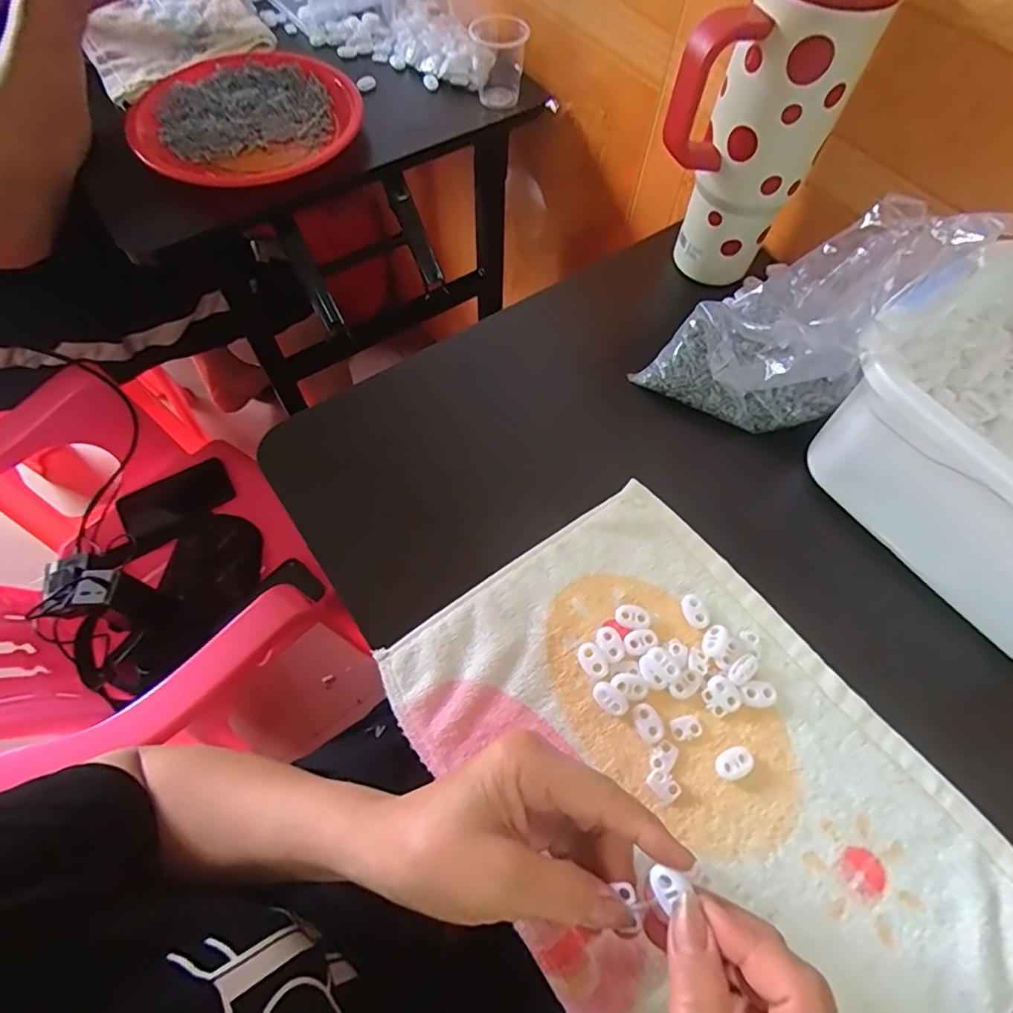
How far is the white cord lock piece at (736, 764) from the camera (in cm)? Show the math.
Edges: (714, 763), (754, 763)
True span ≈ 2.3 cm
Apparent span = 754 - 714 = 40 px
Focal length ≈ 540 px
Distance = focal length * true span / apparent span = 540 * 2.3 / 40 = 31.1 cm
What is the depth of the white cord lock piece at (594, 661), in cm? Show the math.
Edges: (581, 644), (604, 677)
True span ≈ 2.5 cm
Apparent span = sqrt((604 - 581)^2 + (677 - 644)^2) = 40 px
Distance = focal length * true span / apparent span = 540 * 2.5 / 40 = 33.8 cm
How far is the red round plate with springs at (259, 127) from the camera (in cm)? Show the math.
Edges: (126, 139), (364, 106)
True span ≈ 25.6 cm
Apparent span = sqrt((364 - 126)^2 + (139 - 106)^2) = 240 px
Distance = focal length * true span / apparent span = 540 * 25.6 / 240 = 57.6 cm
